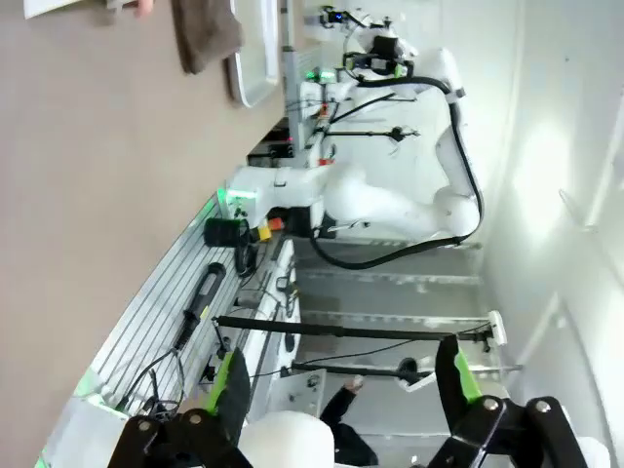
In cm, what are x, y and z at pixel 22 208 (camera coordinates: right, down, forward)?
(-24.5, -2.7, 22.7)

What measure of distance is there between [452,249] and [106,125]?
4504 mm

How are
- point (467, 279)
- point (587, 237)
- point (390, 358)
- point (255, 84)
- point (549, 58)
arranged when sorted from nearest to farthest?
point (255, 84) < point (587, 237) < point (549, 58) < point (390, 358) < point (467, 279)

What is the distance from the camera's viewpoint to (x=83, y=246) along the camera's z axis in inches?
12.14

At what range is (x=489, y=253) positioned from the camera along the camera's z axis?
3.828 m

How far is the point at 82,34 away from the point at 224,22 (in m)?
0.314

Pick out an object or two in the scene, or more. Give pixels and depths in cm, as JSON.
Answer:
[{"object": "table", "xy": [97, 146], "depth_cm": 31.6}]

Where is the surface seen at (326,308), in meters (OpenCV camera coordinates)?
(0.145, 0.718, 3.638)

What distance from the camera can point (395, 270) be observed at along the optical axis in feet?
13.394

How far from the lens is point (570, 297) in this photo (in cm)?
200.3

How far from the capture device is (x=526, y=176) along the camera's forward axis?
2.875 metres

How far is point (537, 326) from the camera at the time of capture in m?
2.447

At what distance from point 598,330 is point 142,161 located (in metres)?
2.409

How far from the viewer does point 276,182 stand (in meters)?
0.969

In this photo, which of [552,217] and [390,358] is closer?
[552,217]

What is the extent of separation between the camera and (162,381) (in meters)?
0.655

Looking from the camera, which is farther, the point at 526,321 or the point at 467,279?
the point at 467,279

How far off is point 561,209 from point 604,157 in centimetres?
68.0
